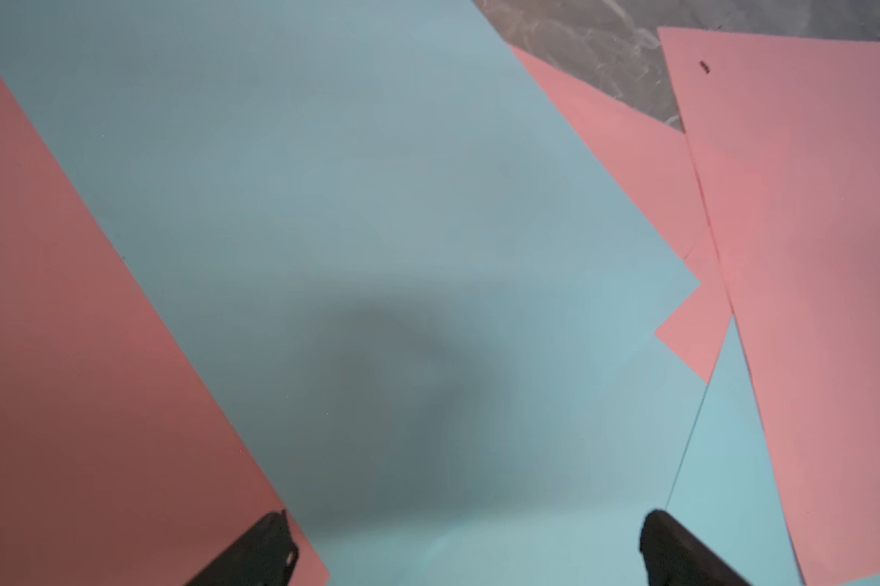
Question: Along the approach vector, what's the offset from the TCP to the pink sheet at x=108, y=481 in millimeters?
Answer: 32

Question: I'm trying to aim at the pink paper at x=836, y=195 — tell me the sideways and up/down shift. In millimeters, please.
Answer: right by 225 and up by 52

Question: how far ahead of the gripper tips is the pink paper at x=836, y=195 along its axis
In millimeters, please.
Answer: 171

